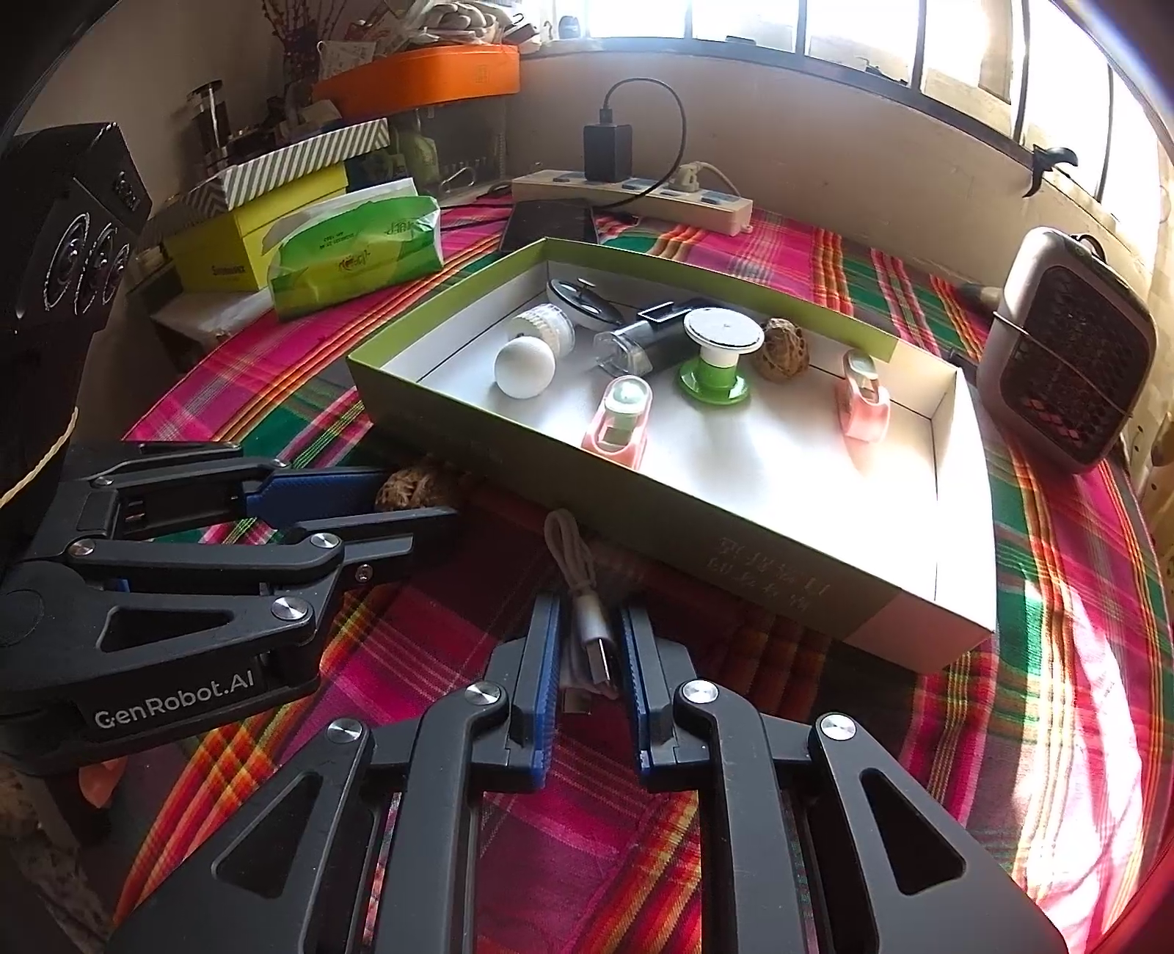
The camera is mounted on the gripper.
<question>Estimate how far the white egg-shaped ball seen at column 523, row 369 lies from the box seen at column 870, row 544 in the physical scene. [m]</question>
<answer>0.151</answer>
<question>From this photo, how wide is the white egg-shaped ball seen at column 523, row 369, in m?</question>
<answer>0.025</answer>
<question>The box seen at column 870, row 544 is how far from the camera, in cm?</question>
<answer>14.1</answer>
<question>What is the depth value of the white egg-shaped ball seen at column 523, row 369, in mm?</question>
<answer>177</answer>
